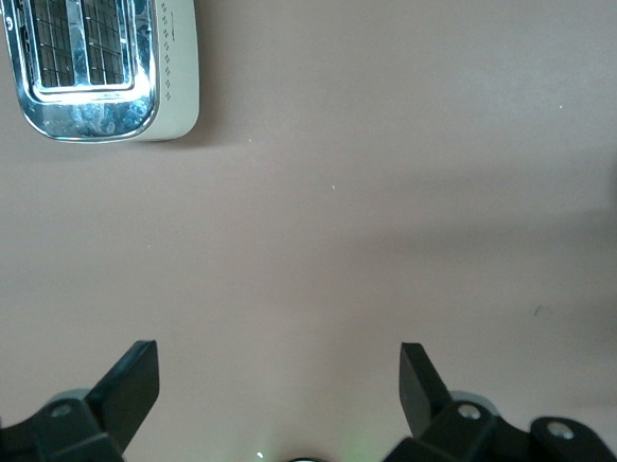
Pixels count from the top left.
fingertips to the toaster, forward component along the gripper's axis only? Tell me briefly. 12.3 inches along the approach axis.
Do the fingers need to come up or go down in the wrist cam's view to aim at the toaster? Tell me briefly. Up, toward the toaster.
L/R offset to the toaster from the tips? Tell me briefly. My estimate is 8.5 inches left.
